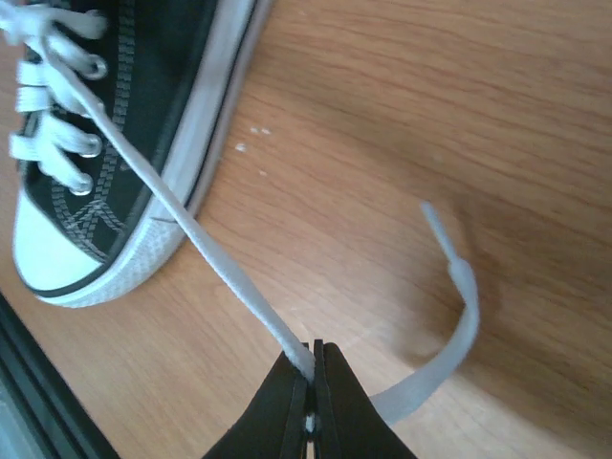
Q1. Which is nearer to the camera, would you say: the point at (234, 402) or the point at (40, 311)?
A1. point at (234, 402)

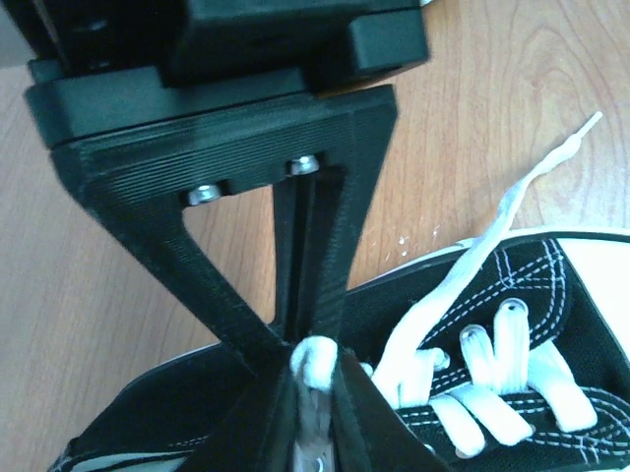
Q2. Which is nearer to the camera, would you say: the point at (512, 92) or the point at (75, 72)?
A2. point at (75, 72)

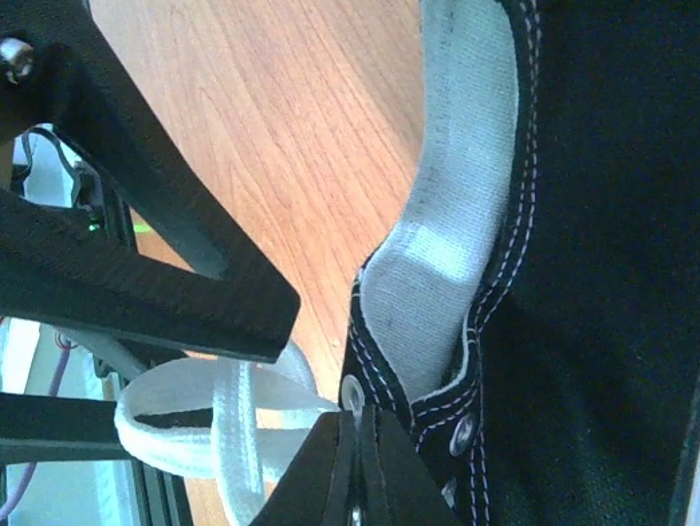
Q3. Which is nearer to the camera, would you say: the point at (294, 133) or the point at (154, 341)?
A3. point at (154, 341)

